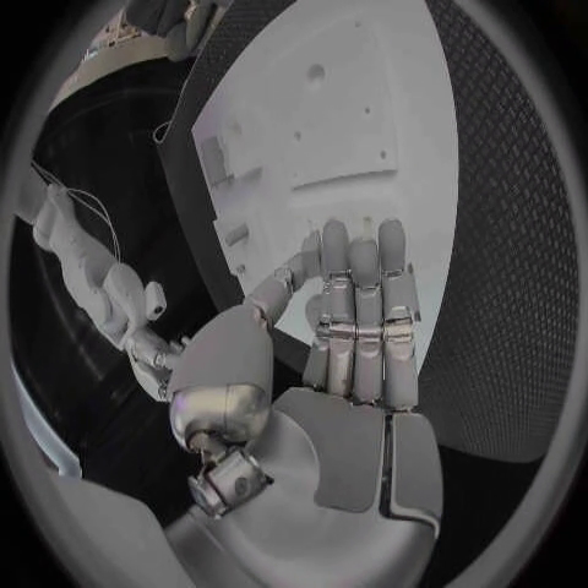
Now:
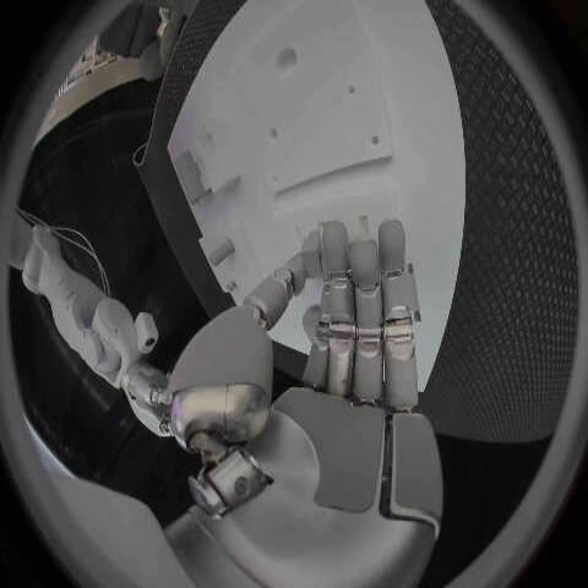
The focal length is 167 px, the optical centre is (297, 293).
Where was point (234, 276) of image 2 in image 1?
[245, 259]
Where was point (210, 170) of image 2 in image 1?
[234, 158]
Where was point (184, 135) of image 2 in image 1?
[211, 121]
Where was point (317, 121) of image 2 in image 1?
[336, 132]
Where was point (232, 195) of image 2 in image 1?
[252, 183]
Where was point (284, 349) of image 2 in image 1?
[287, 338]
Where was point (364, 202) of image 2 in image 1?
[369, 206]
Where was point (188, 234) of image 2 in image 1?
[202, 215]
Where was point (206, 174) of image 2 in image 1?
[229, 161]
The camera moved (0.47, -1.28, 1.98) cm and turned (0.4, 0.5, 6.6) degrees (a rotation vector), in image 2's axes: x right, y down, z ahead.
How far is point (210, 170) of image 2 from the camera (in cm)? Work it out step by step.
Match in image 1: (234, 158)
Lens distortion: too large to triangulate
Estimated depth ≈ 16.7 cm
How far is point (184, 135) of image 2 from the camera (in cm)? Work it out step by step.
Match in image 1: (211, 121)
Lens distortion: too large to triangulate
Estimated depth ≈ 17.4 cm
